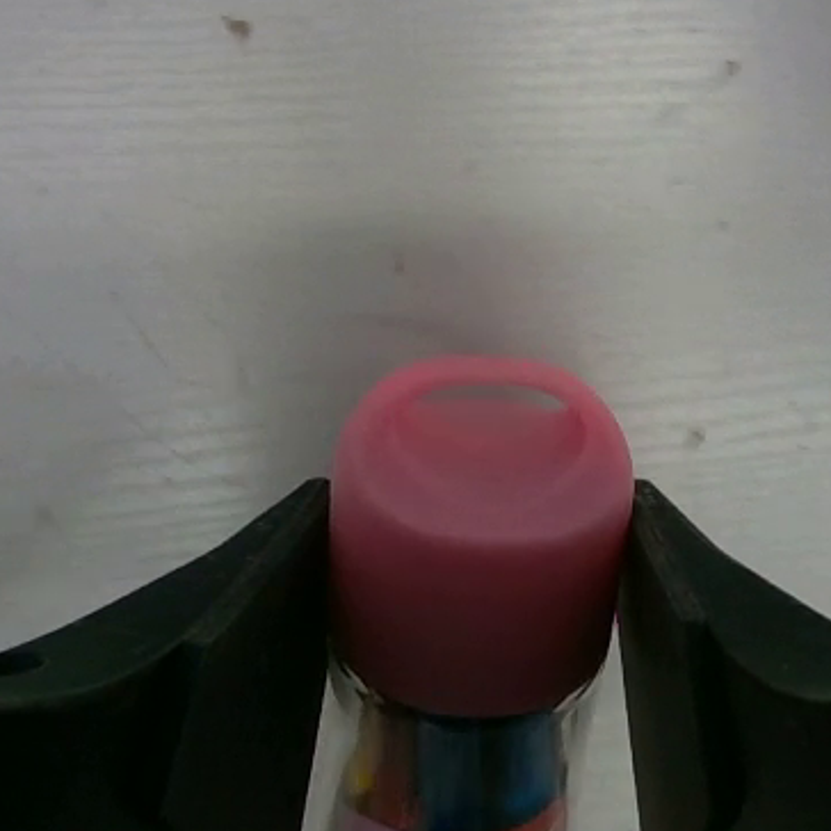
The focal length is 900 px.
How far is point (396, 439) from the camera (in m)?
0.122
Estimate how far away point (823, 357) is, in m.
0.154
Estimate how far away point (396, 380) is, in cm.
13.5
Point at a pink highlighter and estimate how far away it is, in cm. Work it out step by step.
Location: (482, 475)
Edge pixels: (334, 644), (606, 647)
Span in pixels = √((606 - 334)² + (647 - 644)²) = 272 px
Real span ≈ 3.7 cm
Distance from the camera = focal length · real span / span in pixels = 900 · 3.7 / 272 = 12.2 cm
